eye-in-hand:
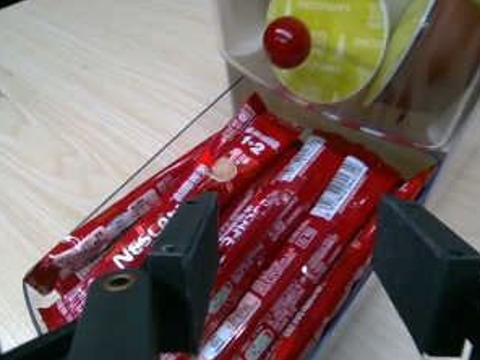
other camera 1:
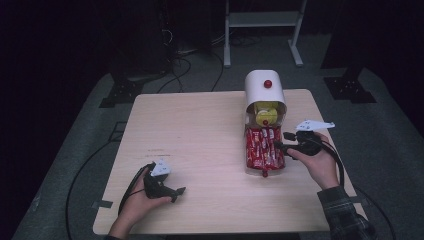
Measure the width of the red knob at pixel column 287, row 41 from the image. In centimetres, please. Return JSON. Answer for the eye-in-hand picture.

{"value_cm": 1.6}

